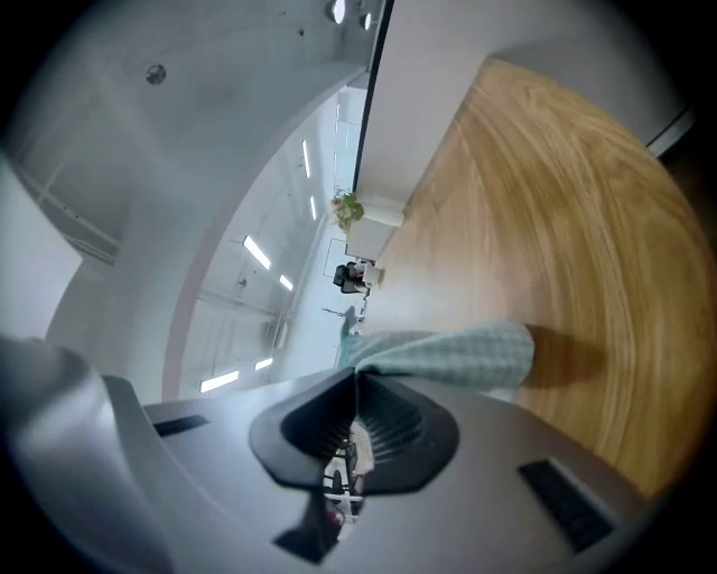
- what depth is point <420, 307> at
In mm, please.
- Point <420, 307> sits about 370 millimetres away.
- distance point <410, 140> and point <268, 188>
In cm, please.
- Approximately 399.6 centimetres.
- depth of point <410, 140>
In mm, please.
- The depth is 424 millimetres.
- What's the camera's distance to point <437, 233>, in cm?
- It's about 36.3 centimetres away.
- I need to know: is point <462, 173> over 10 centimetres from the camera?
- yes
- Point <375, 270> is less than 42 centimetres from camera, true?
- no
